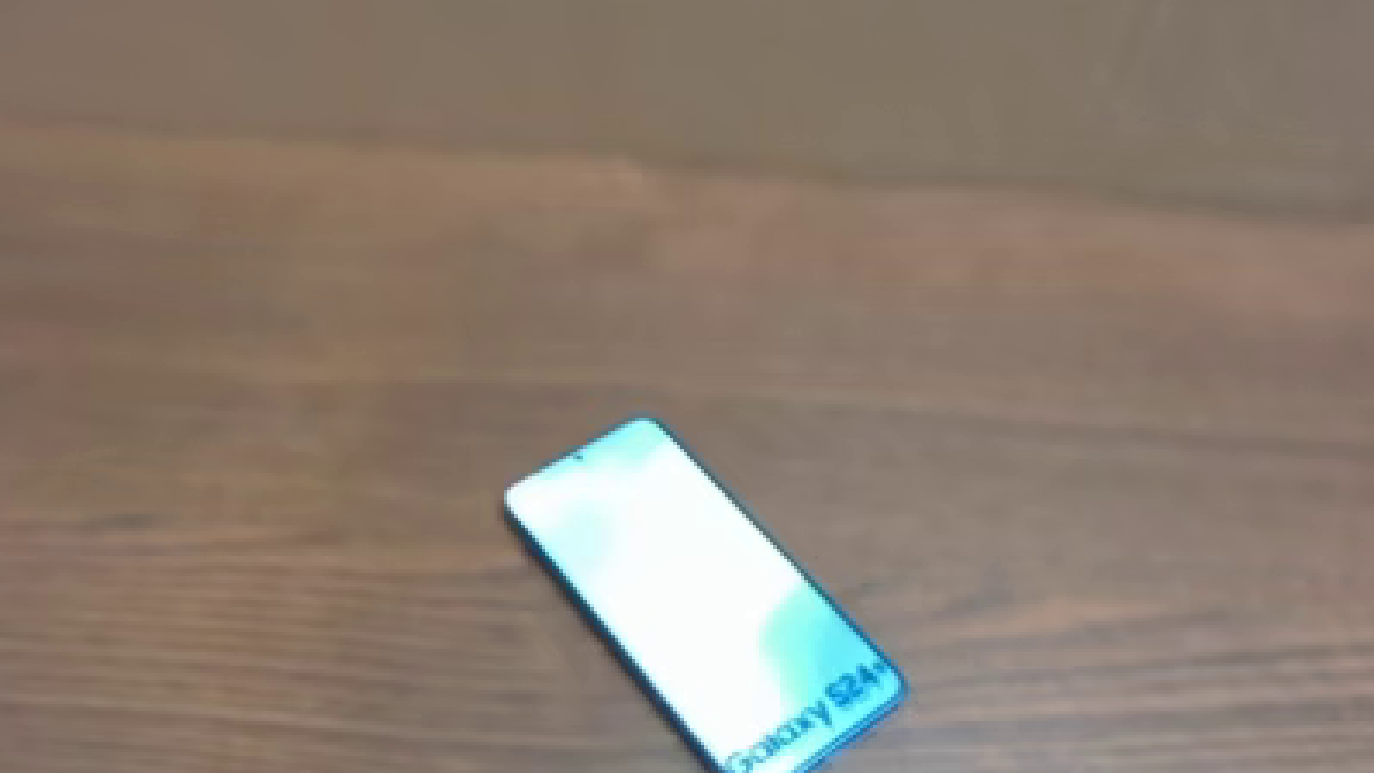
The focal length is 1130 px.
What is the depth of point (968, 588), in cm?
42.7
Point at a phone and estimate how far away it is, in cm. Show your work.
Position in the image: (747, 650)
Endpoints: (626, 659), (771, 542)
Size in the image = √((771 − 626)² + (659 − 542)²) = 186 px
Actual size ≈ 7.2 cm
Depth = focal length × actual size ÷ size in the image = 1130 × 7.2 ÷ 186 = 43.7 cm
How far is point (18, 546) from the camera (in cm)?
43.2
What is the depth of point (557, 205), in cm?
56.1
